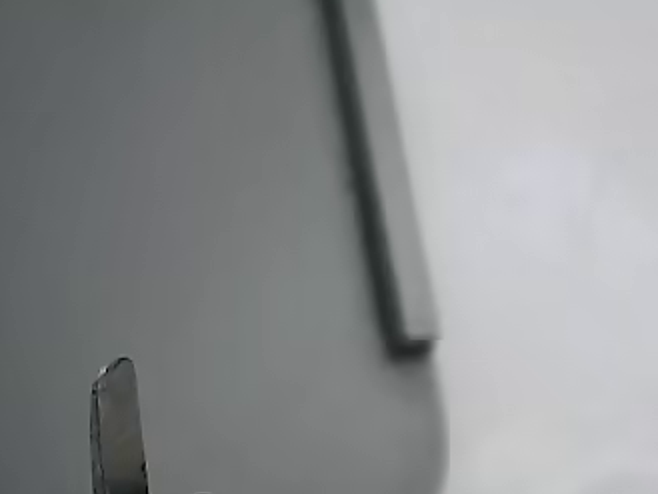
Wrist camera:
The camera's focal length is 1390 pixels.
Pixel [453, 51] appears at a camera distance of 32.4 centimeters.
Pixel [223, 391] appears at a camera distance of 25.0 centimeters.
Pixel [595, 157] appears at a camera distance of 31.7 centimeters.
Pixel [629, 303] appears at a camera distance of 30.8 centimeters.
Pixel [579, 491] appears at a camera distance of 29.6 centimeters.
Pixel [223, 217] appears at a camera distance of 25.8 centimeters.
